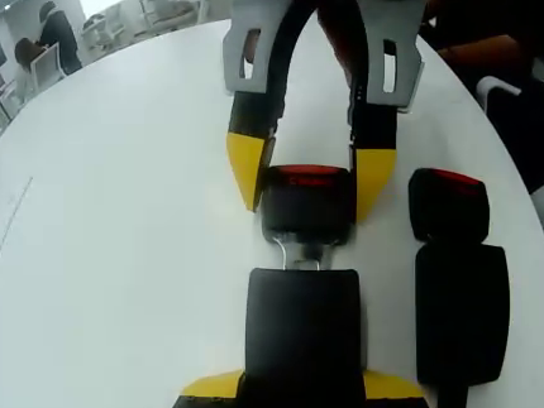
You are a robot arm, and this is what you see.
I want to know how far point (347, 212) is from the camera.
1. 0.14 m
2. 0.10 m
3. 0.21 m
1
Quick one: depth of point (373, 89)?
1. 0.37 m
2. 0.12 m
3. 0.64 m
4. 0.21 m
2
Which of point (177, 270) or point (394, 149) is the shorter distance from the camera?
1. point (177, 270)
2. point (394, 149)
2
